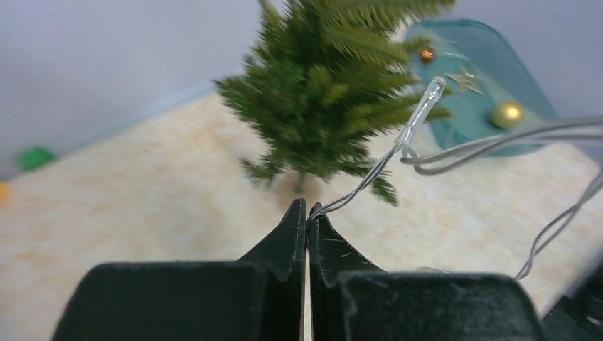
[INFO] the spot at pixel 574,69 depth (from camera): 68 centimeters.
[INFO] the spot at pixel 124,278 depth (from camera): 3 centimeters.
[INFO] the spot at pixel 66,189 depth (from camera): 54 centimeters.
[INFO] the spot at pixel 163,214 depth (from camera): 53 centimeters.
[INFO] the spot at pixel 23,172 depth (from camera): 54 centimeters.
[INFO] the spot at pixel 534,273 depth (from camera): 54 centimeters.
